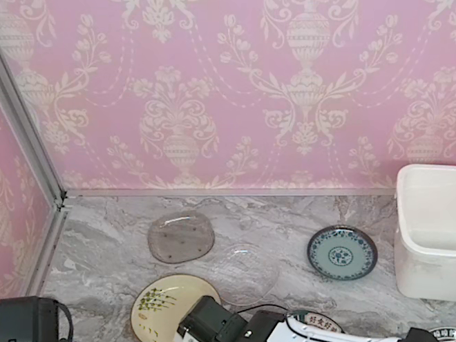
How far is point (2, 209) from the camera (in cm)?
104.8
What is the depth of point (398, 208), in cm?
96.6
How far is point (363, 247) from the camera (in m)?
1.127
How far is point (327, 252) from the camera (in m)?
1.123
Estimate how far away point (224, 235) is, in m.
1.157
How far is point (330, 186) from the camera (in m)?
1.266
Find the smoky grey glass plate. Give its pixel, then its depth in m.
(176, 238), 1.151 m
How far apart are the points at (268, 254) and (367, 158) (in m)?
0.334
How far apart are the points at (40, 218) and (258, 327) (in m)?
0.774
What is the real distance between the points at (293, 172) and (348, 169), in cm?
13.1
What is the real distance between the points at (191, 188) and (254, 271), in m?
0.306
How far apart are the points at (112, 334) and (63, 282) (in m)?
0.178
